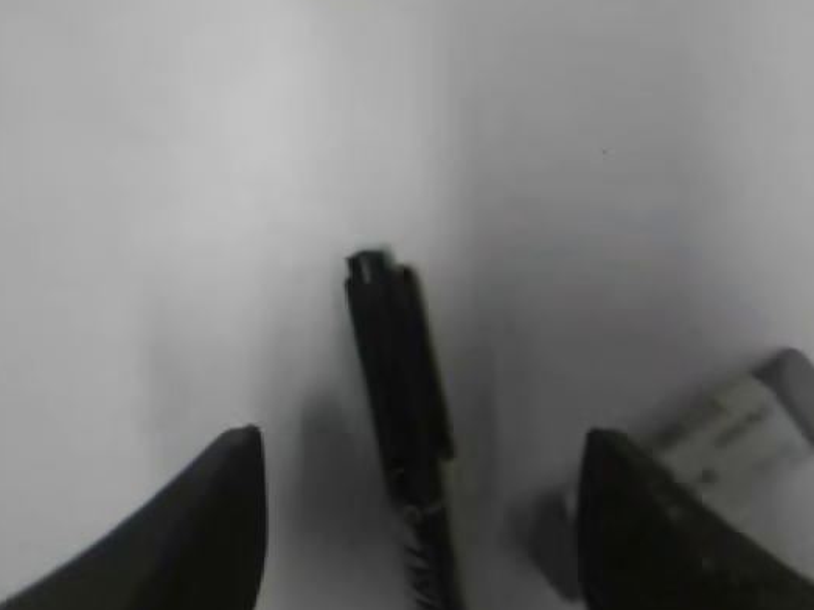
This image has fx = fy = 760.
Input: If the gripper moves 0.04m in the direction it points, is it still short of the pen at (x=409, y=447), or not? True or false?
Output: False
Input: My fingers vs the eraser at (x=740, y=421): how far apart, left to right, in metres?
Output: Right by 0.063m
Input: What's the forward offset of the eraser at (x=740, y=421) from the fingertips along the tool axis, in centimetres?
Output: 3.3cm
